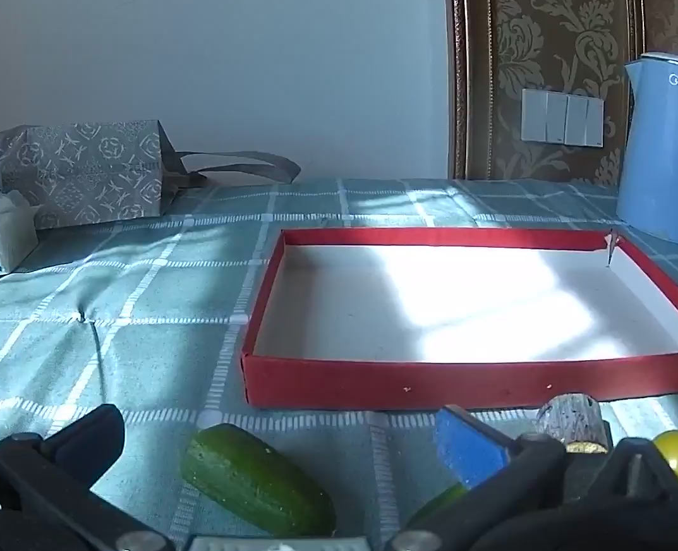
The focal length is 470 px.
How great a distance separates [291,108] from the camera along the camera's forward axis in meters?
0.76

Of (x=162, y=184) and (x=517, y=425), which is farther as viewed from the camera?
(x=162, y=184)

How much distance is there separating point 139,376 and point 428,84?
0.66 m

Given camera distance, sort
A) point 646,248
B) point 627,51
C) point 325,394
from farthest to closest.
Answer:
point 627,51 → point 646,248 → point 325,394

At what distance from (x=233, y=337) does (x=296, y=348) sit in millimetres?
46

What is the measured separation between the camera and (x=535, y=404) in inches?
9.41

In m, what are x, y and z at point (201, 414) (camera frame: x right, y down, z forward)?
(-0.074, 0.075, 0.240)

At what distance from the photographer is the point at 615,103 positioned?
0.73 meters

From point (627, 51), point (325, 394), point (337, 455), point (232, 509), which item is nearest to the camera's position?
point (232, 509)

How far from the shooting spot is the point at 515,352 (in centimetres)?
29.0

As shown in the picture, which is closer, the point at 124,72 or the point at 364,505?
the point at 364,505

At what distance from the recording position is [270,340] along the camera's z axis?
293 mm

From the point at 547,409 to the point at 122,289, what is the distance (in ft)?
1.09

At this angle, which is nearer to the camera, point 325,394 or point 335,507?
point 335,507

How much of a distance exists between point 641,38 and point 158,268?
906mm

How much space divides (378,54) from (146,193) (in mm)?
445

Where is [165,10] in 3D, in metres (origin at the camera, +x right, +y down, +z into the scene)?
(-0.283, -0.463, 0.680)

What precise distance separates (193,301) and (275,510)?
223mm

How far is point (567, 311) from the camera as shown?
0.33 m

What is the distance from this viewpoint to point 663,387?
0.779ft

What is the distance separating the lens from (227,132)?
76.8 cm

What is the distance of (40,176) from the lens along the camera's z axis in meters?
0.49

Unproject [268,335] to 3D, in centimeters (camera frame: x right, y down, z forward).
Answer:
(-4.5, 3.8, 29.6)
